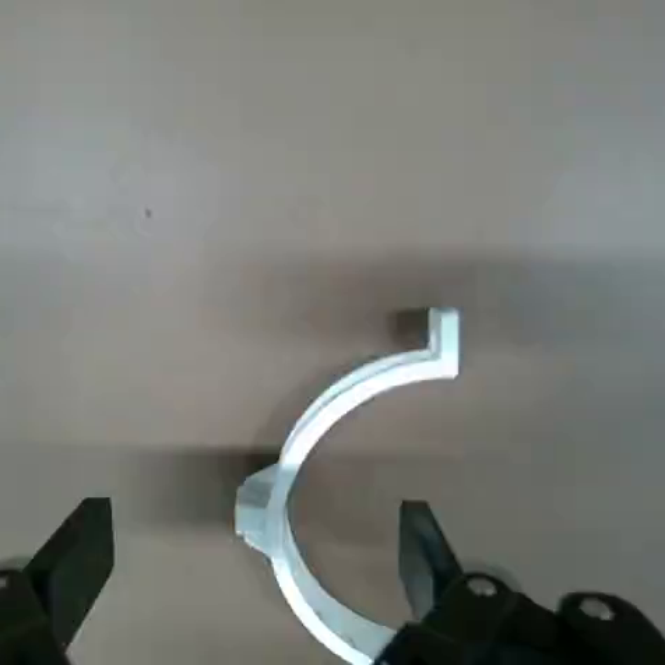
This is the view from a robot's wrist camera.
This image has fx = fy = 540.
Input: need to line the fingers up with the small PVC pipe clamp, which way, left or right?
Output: From what I can see, right.
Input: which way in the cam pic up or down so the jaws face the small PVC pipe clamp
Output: Camera frame says down.
